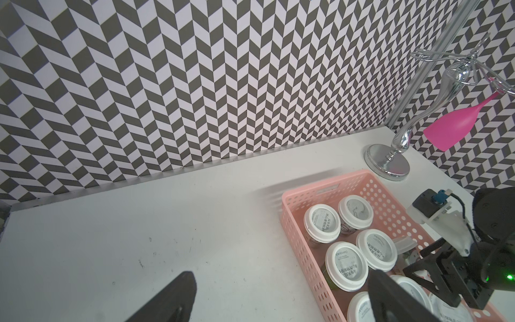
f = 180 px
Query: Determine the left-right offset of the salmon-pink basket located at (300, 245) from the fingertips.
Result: 0.051 m right
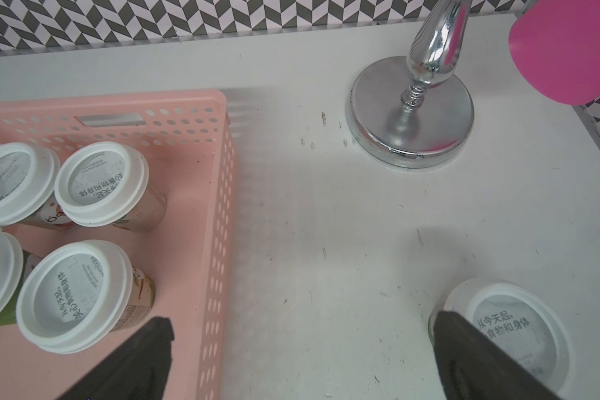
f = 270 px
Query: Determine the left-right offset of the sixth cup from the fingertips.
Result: 0.154 m right
